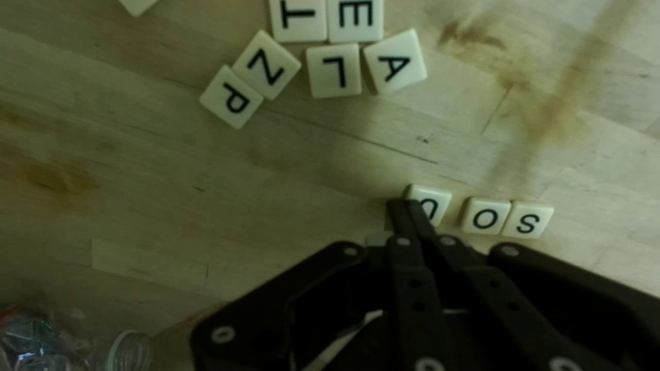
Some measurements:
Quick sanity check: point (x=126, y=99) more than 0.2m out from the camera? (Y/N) N
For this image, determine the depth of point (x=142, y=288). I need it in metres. Its depth is about 0.211m.
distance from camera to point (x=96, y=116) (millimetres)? That's 153mm.
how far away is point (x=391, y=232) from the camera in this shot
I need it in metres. About 0.146m from the camera.
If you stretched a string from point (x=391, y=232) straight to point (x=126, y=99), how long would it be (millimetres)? It's about 116mm.
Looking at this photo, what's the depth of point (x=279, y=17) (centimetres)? It's roughly 12.7cm from the lens.
